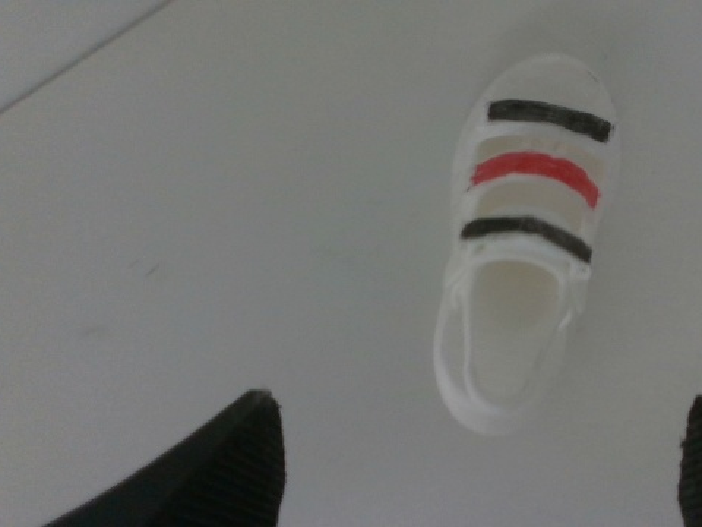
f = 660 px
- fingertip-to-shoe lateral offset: 1.6 cm to the right
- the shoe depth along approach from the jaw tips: 8.7 cm
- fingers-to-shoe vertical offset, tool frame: 0.8 cm up
